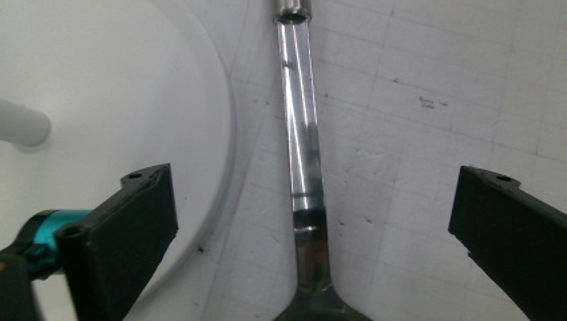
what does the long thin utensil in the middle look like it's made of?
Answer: shiny metal
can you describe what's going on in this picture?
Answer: a long, shiny utensil lies on a pale surface marked with faint grid lines, with its wider end cut off at the bottom of the view. a big round white object fills the left side, and black gripper jaws show at the left and right.
need distance point column 314, row 198 to the handle at column 301, row 134
Tell me briefly.
Answer: Straight line: 3.5 cm.
What's the distance from my viewpoint to point column 444, row 131? Tell me briefly.
Answer: Around 16.0 cm.
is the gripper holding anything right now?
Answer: no, the jaws are open and empty
